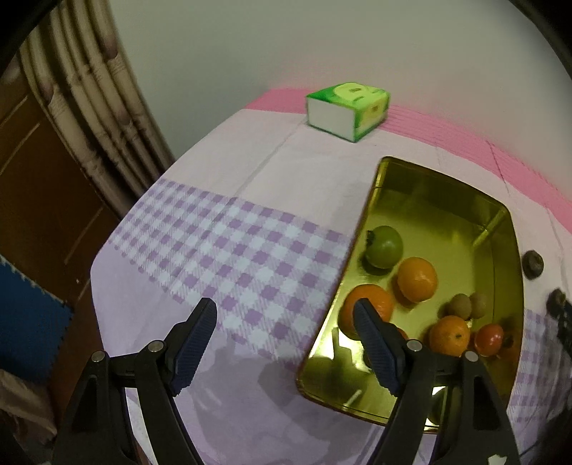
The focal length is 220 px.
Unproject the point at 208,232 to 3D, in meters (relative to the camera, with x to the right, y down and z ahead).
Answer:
(-0.087, -0.012, 0.241)

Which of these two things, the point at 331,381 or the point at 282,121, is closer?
the point at 331,381

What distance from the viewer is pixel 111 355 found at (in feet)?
0.551

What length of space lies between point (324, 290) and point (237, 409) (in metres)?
0.129

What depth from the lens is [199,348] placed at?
0.278ft

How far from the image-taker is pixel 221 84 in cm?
54.2

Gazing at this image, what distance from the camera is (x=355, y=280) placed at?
7.49 inches

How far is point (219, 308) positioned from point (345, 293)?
0.114 meters

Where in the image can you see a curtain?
[89, 107]

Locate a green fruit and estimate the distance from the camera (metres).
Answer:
(384, 246), 0.171 metres

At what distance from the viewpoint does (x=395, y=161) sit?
207 millimetres

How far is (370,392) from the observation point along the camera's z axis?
0.136 metres

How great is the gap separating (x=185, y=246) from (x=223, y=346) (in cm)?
12.2

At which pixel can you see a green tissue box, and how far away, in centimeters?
(347, 109), 27.2 centimeters

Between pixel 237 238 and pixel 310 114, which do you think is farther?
pixel 310 114

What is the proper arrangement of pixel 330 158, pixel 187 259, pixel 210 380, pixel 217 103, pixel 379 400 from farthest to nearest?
1. pixel 217 103
2. pixel 330 158
3. pixel 187 259
4. pixel 210 380
5. pixel 379 400

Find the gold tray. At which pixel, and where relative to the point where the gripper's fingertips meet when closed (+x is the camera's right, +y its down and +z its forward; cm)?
(429, 215), offset (17.0, -6.7, 8.7)

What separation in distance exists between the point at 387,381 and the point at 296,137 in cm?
34.6

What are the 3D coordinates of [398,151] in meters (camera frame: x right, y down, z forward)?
(0.178, -0.144, 0.291)

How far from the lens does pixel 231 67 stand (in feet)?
1.568

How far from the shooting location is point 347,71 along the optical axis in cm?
37.8
